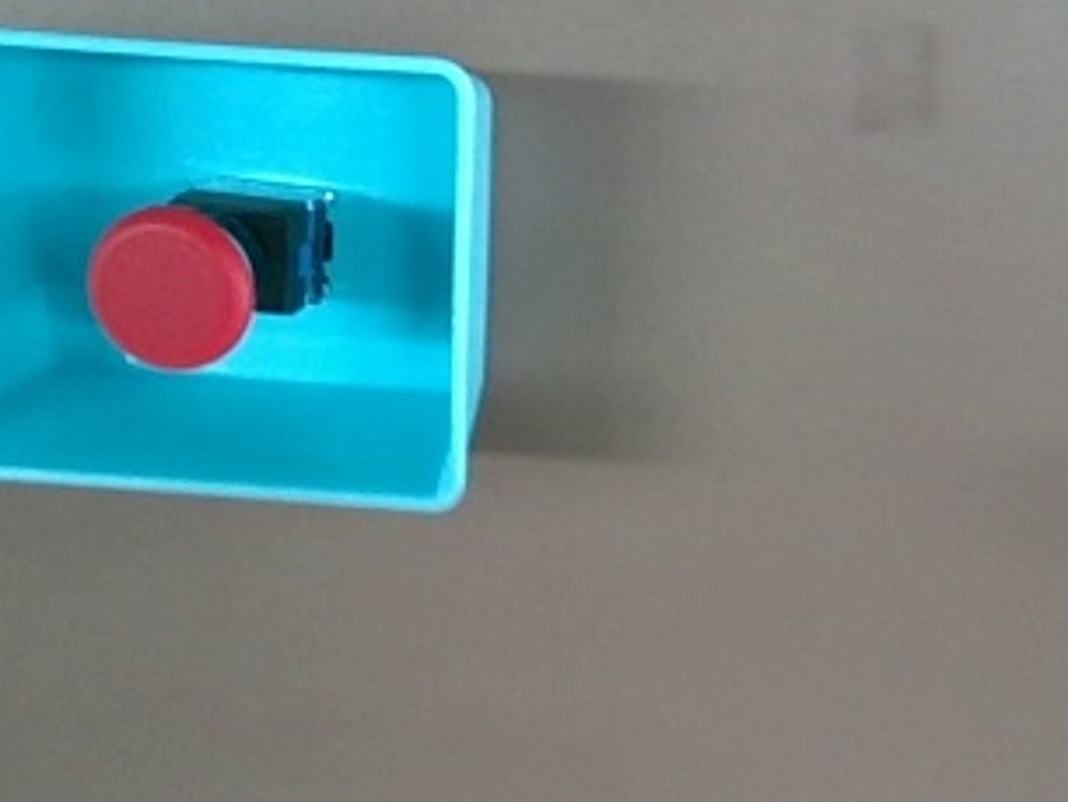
* **width across the red button:** 0.039 m
* **the red button distance from lens:** 0.317 m
